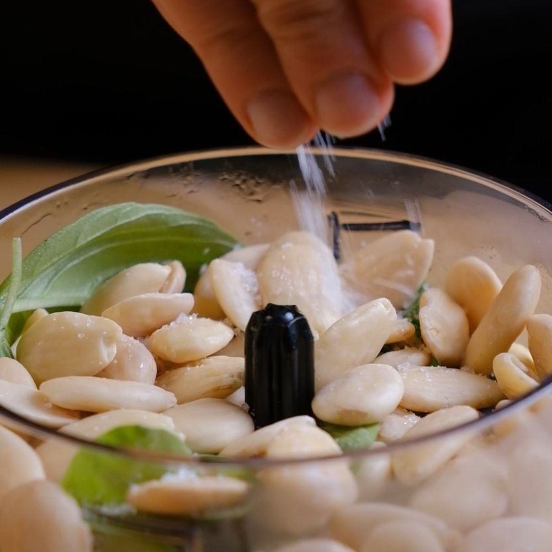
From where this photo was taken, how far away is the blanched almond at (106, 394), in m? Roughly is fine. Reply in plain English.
Looking through the camera, the blanched almond at (106, 394) is about 0.23 m away.
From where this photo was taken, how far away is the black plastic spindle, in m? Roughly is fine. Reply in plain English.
Looking through the camera, the black plastic spindle is about 0.23 m away.
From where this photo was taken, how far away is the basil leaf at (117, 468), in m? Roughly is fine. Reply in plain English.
Looking through the camera, the basil leaf at (117, 468) is about 0.19 m away.
